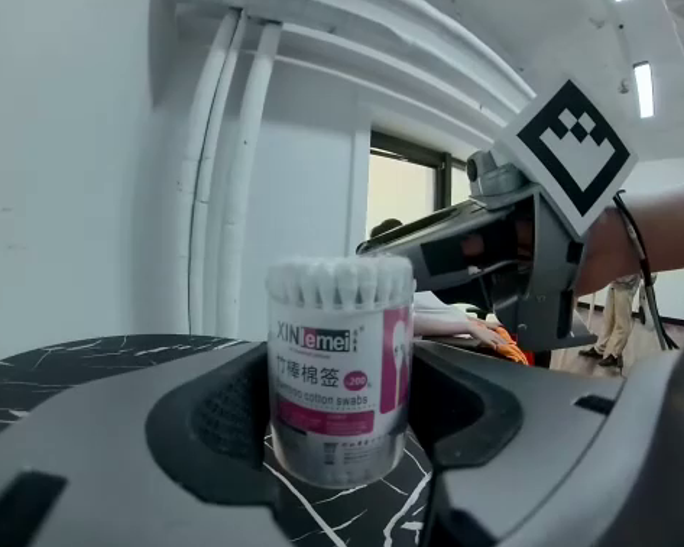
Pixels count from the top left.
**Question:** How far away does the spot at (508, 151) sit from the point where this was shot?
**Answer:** approx. 8.6cm

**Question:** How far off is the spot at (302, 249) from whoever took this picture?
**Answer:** approx. 109.5cm

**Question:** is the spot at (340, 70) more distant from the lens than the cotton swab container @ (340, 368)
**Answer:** yes

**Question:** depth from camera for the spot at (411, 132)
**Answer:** approx. 145.5cm

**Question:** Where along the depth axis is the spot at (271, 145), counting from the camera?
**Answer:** approx. 93.1cm

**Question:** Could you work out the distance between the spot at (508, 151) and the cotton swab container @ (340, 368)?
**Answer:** approx. 12.7cm

